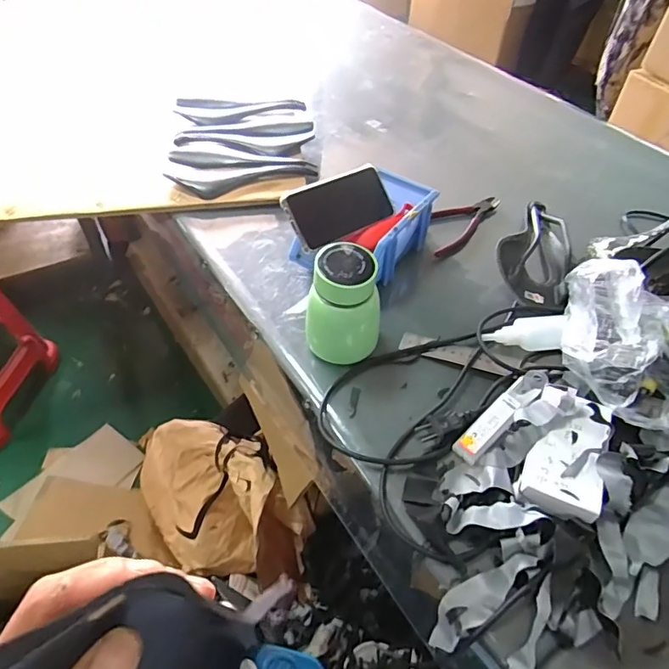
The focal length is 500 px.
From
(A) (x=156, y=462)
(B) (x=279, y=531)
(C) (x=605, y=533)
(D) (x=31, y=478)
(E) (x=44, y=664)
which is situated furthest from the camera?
(D) (x=31, y=478)

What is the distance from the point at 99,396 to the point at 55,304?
0.413m

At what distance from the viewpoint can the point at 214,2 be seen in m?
1.474

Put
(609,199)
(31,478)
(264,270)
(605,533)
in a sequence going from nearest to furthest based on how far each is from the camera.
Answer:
1. (605,533)
2. (264,270)
3. (609,199)
4. (31,478)

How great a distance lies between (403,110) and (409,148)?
144 millimetres

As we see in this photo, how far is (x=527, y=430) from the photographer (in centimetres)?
47.8

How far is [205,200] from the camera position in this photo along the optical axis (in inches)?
29.54

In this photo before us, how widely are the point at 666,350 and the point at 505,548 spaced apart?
0.266m

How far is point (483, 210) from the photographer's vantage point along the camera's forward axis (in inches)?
29.45

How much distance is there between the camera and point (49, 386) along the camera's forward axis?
1.521 meters

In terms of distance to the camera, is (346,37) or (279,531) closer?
(279,531)

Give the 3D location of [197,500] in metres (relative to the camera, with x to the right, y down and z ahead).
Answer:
(-0.305, 0.369, 1.109)

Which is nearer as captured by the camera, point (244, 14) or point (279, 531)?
point (279, 531)

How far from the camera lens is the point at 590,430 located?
47.7cm

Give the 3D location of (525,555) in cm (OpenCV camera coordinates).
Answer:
(16.2, 18.7, 42.1)

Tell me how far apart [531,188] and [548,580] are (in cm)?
63.2

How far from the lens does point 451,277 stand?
28.16 inches

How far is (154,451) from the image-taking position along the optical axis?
4.079 ft

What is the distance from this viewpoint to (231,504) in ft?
3.616

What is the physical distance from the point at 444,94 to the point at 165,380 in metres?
1.147

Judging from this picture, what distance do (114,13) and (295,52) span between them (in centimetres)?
56.7

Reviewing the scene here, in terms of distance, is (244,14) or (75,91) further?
(244,14)

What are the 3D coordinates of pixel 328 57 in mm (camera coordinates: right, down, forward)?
(-16, -687, 1236)
